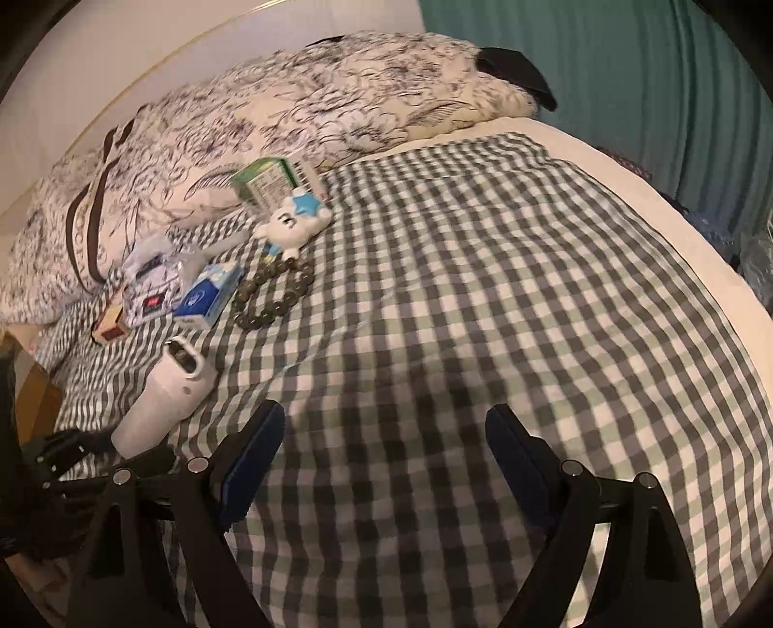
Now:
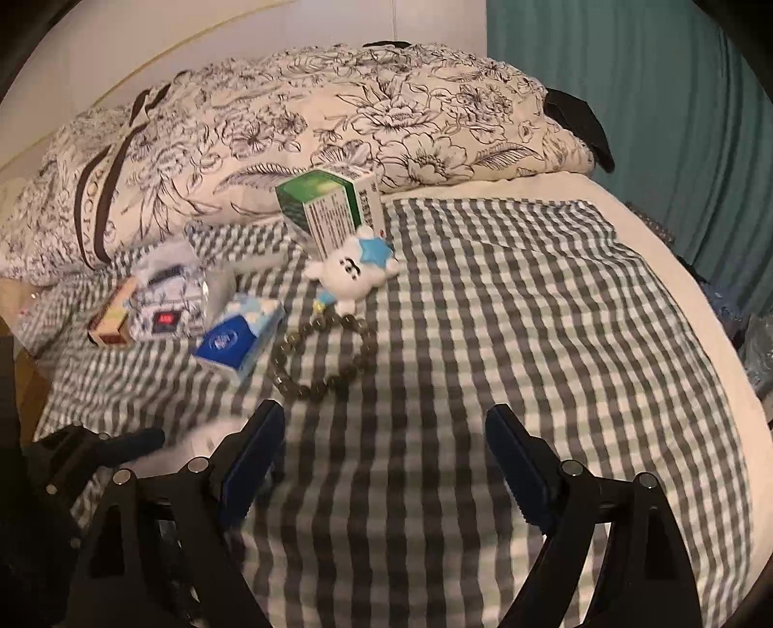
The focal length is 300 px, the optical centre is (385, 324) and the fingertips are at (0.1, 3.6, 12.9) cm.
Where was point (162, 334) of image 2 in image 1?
[150, 314]
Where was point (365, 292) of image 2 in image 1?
[305, 239]
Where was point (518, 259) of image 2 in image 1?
[438, 185]
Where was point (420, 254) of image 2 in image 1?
[353, 203]
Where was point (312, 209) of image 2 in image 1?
[255, 185]
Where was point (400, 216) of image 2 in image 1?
[338, 180]
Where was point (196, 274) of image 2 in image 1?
[173, 258]
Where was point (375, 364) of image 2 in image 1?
[312, 289]
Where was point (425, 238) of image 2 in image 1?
[356, 189]
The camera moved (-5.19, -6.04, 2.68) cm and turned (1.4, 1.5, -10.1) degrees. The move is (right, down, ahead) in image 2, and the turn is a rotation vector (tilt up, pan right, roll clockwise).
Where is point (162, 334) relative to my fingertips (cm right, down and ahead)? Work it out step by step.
In image 1: (150, 314)
Lens distortion: too large to triangulate
Depth: about 22.5 cm
Right of the camera: about -21.2 cm
Down from the camera: about 1.0 cm
Offset = (right, down, depth) - fingertips = (-21.2, 1.0, 22.5) - (0.1, 3.6, 12.9) = (-21.3, -2.6, 9.6) cm
Between the fingers? no
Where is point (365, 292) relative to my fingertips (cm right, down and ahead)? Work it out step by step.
In image 1: (305, 239)
Lens distortion: too large to triangulate
Depth: about 23.7 cm
Right of the camera = (x - centre x) * depth / focal length = (365 - 385) * 23.7 / 300 = -1.6 cm
Down from the camera = (y - centre y) * depth / focal length = (292 - 324) * 23.7 / 300 = -2.5 cm
Offset = (right, down, depth) - fingertips = (-1.6, -2.5, 23.7) - (0.1, 3.6, 12.9) = (-1.7, -6.1, 10.8) cm
Between the fingers? no
